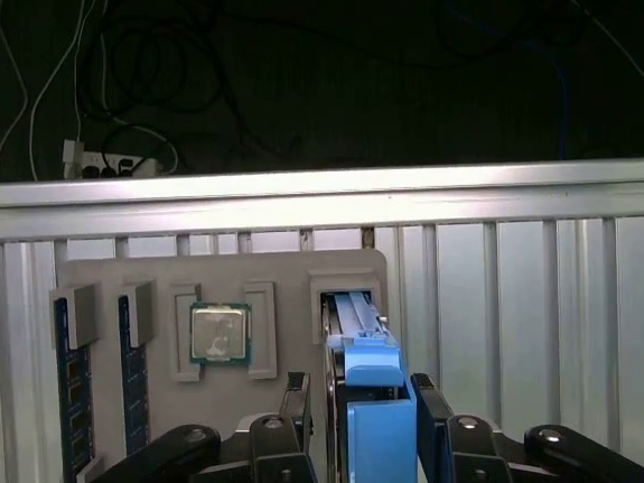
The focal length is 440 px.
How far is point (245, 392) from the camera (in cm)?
28.1
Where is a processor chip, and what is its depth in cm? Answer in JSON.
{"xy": [220, 325], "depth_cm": 26.7}
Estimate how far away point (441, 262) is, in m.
0.289
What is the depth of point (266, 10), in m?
1.094
